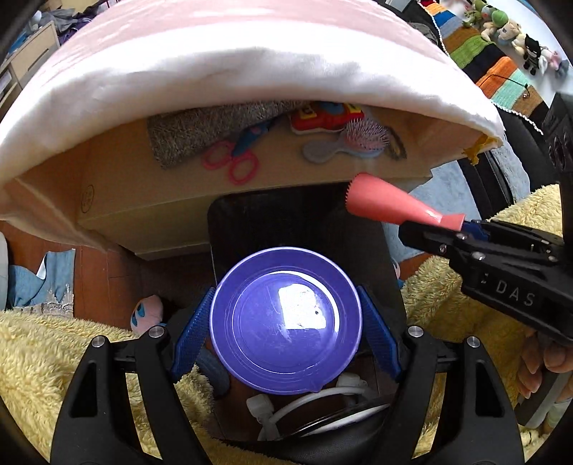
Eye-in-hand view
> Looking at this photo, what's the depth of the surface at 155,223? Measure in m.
~0.24 m
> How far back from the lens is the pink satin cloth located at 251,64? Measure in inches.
~3 in
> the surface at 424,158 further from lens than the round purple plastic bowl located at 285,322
yep
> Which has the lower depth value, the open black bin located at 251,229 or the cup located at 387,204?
the cup
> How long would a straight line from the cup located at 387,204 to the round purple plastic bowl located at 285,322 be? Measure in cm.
~10 cm
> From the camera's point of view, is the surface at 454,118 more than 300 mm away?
nope
